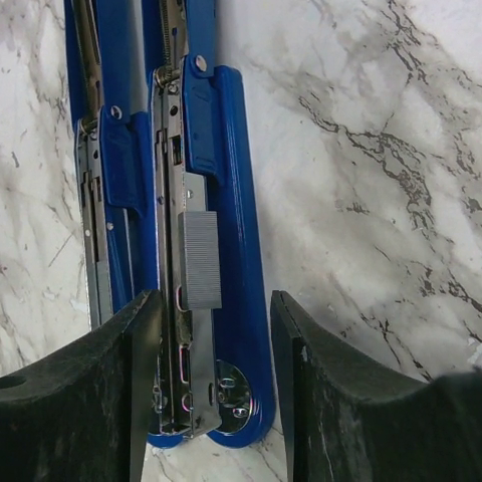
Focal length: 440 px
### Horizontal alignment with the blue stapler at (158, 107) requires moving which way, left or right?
left

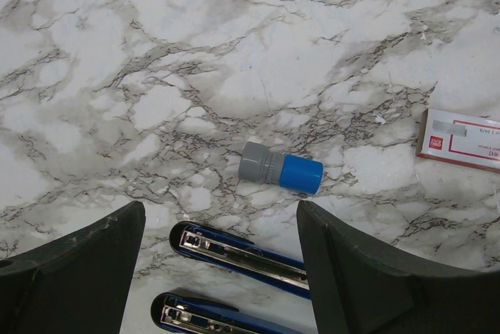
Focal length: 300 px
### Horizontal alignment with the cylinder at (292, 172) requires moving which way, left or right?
right

